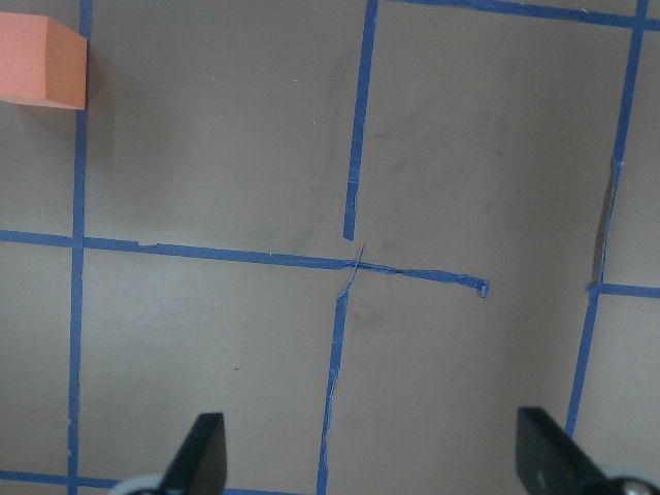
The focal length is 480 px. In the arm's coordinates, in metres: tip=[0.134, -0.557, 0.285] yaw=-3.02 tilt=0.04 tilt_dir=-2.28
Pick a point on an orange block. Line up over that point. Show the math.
Orange block: pixel (42, 54)
Spot straight below the gripper: (338, 287)
Offset right in the picture ~ -0.218 m
Offset up in the picture ~ 0.194 m
Picture right, in the arm's axes = (cos(yaw), sin(yaw)) = (cos(-3.02), sin(-3.02)) = (-0.993, -0.121)
Picture up, in the arm's axes = (-sin(yaw), cos(yaw)) = (0.121, -0.993)
Move = offset right * picture right + offset up * picture up = -0.218 * (-0.993, -0.121) + 0.194 * (0.121, -0.993) = (0.240, -0.166) m
Goal = tip + move = (0.134, -0.557) + (0.240, -0.166) = (0.374, -0.723) m
Length of the move = sqrt(0.240**2 + (-0.166)**2) = 0.292 m
Lined up before the move (within 0.02 m)? 0.292 >= 0.02, so no
